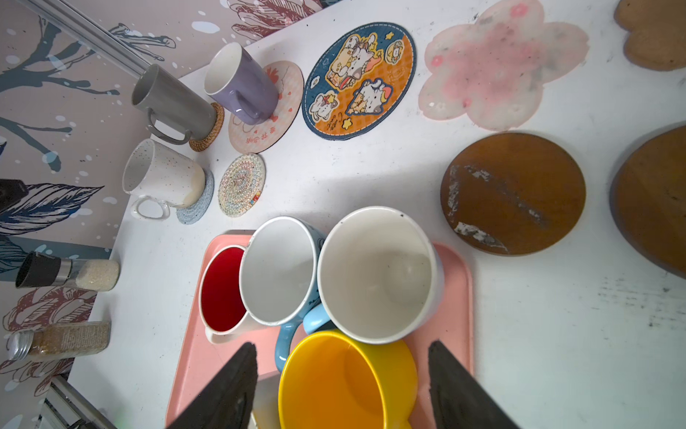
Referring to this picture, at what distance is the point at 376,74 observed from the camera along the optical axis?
34.4 centimetres

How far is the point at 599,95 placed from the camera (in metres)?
0.220

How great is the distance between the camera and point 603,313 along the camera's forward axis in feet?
0.607

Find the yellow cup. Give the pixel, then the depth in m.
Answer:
[345, 384], 0.241 m

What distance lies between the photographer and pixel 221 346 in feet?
1.128

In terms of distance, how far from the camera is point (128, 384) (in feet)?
1.381

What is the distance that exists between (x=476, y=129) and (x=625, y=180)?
12.0 centimetres

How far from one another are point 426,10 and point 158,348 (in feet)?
2.073

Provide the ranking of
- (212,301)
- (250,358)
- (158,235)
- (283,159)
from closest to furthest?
(250,358)
(212,301)
(283,159)
(158,235)

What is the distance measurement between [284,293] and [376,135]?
210 millimetres

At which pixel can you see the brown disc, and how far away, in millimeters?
(513, 193), 222 millimeters

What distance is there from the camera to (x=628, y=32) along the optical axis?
0.728 ft

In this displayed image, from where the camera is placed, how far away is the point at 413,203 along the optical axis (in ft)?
0.898

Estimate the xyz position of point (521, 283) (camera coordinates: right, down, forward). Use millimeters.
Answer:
(152, 54, 212)

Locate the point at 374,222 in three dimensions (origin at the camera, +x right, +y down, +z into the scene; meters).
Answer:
(0.025, 0.005, 0.191)

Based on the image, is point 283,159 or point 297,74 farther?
point 297,74

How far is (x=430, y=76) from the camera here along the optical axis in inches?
11.94

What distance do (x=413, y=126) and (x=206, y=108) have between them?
414 mm

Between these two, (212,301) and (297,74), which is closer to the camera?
(212,301)
